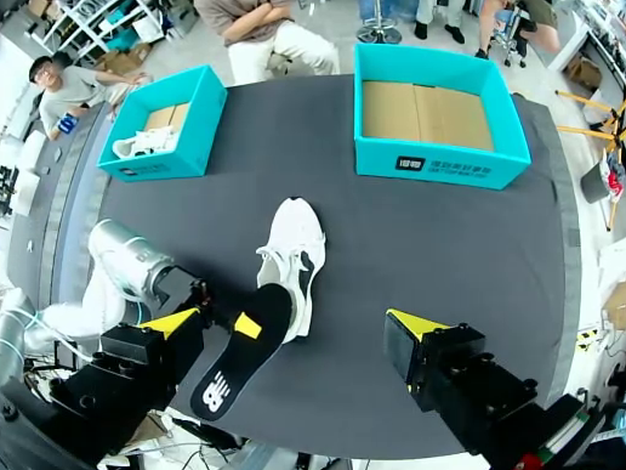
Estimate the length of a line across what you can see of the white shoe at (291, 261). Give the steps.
Actual size ≈ 27.9 cm
Endpoints: (291, 198), (291, 340)
Size in pixels = 340 − 198 = 142 px
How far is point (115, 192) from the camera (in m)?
0.75
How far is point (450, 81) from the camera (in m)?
0.52
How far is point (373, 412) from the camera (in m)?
0.41
